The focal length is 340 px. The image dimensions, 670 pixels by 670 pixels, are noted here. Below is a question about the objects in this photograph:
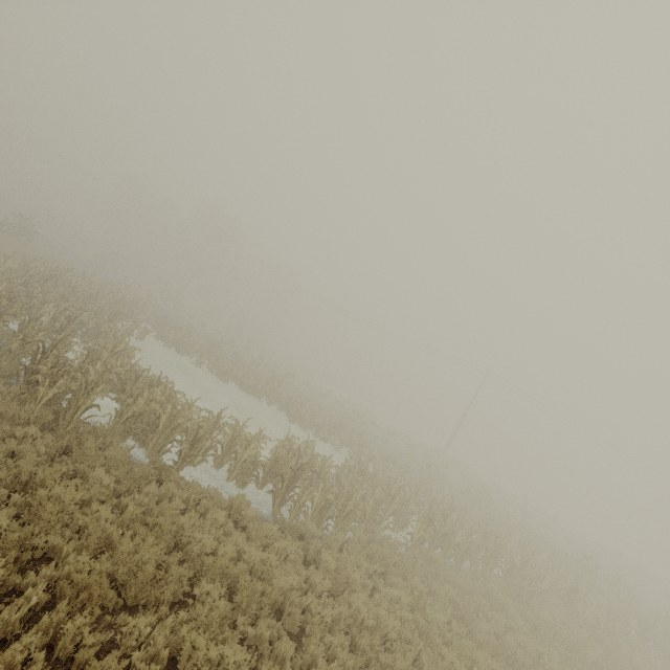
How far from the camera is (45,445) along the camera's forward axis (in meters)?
7.23

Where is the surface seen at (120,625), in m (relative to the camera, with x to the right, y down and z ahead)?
(-3.15, 4.28, 4.93)

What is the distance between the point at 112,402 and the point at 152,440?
4.29m

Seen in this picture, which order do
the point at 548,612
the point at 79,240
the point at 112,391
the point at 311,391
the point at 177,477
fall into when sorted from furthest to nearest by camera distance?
the point at 79,240 > the point at 311,391 > the point at 548,612 > the point at 112,391 > the point at 177,477

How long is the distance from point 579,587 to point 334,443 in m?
13.5

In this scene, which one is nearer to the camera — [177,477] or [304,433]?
[177,477]

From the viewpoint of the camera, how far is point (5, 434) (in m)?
7.07

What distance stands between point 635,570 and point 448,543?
3145cm

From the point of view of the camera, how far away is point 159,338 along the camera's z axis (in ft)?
84.9

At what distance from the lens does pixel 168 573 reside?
19.9ft

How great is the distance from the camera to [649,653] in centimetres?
1445

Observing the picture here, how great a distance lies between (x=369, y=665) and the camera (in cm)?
659

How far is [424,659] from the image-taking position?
7.14m

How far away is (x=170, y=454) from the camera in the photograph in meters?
10.7

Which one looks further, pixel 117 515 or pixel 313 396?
pixel 313 396

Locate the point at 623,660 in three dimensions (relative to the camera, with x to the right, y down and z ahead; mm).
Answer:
(10634, 11985, 12352)

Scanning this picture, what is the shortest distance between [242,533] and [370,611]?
3310 mm

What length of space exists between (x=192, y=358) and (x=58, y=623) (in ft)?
67.5

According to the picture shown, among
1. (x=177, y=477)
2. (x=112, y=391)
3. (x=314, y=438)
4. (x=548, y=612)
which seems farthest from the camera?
(x=314, y=438)

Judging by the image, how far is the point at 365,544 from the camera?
419 inches

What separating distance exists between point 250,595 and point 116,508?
3319 millimetres

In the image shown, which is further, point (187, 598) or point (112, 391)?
point (112, 391)
